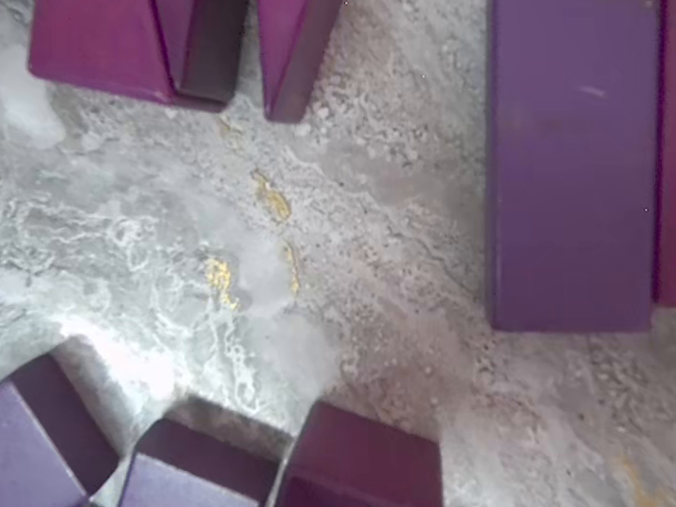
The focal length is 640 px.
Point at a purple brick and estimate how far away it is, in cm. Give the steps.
Location: (575, 30)
Edges: (489, 150), (656, 153)
Size in the image = sqrt((656 - 489)^2 + (153 - 150)^2) = 167 px
Physical size ≈ 3.0 cm
Depth = focal length * physical size / size in the image = 640 * 3.0 / 167 = 11.5 cm
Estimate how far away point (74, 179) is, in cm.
14.1
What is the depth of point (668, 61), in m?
0.113
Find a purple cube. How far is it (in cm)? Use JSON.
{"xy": [12, 464], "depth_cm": 13.4}
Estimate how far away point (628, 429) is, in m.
0.135
